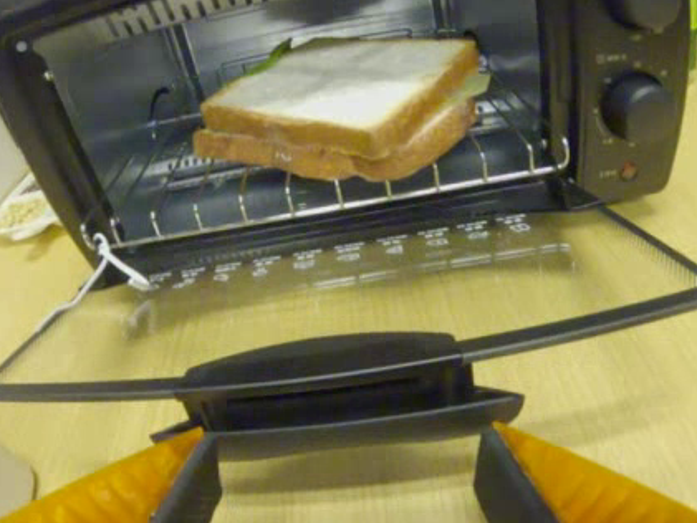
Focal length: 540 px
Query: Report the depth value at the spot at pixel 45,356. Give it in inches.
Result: Approximately 11.0 in
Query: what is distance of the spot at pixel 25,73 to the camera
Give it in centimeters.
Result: Approximately 21.4 cm
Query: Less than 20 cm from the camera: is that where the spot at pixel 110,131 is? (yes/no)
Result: No
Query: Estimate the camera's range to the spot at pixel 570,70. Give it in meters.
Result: Approximately 0.223 m
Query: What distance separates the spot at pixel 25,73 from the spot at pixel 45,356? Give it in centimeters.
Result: Approximately 18.2 cm
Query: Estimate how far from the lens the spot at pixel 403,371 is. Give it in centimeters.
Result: Approximately 14.2 cm
